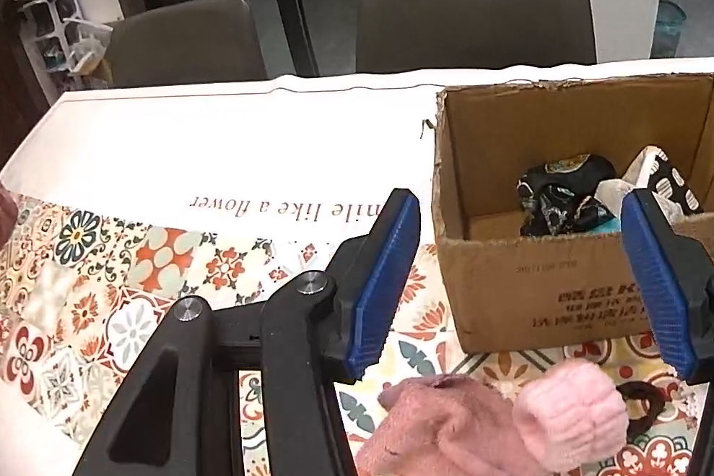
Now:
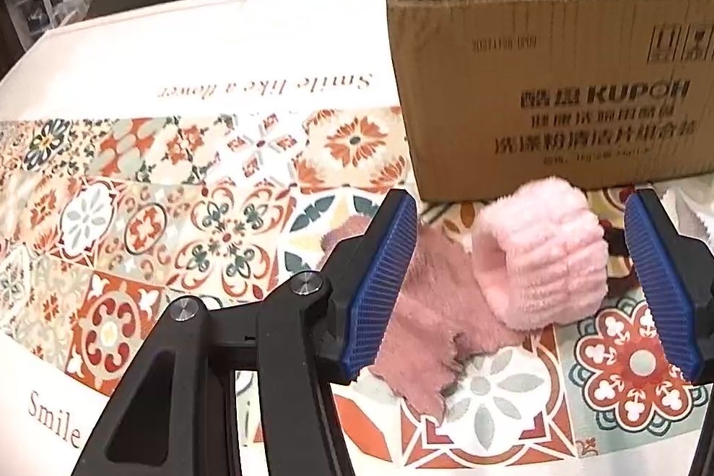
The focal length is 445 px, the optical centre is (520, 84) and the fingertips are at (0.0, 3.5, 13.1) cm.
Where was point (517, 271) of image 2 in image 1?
[553, 443]
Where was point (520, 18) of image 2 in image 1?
[563, 251]
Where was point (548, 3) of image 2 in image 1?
[589, 238]
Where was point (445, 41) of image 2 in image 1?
[494, 267]
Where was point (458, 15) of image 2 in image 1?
[506, 251]
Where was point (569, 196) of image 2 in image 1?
[599, 383]
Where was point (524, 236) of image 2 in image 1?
[560, 421]
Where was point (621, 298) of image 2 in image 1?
[637, 435]
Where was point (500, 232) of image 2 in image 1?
[541, 415]
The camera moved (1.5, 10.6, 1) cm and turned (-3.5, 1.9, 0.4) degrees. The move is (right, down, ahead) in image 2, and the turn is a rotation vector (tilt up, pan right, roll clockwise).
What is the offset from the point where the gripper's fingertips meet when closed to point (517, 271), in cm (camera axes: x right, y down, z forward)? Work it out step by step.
Match in image 1: (553, 443)
Lens distortion: too large to triangulate
Depth by eye ≈ 19.6 cm
Right of the camera ≈ -0.2 cm
Down from the camera ≈ 8.7 cm
Offset = (right, down, depth) − fingertips = (-0.2, 8.7, 19.6) − (0.0, 3.5, 13.1) = (-0.2, 5.2, 6.5) cm
Is that point where the fingertips would close? no
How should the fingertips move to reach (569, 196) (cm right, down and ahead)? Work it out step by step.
Match in image 1: (599, 383)
Lens distortion: too large to triangulate
Depth by eye ≈ 21.9 cm
Right of the camera = (x − centre x) × depth / focal length = (569 − 520) × 21.9 / 445 = 2.4 cm
Down from the camera = (y − centre y) × depth / focal length = (196 − 84) × 21.9 / 445 = 5.5 cm
Offset = (right, down, depth) − fingertips = (2.4, 5.5, 21.9) − (0.0, 3.5, 13.1) = (2.4, 2.0, 8.8) cm
Is that point where the fingertips would close? no
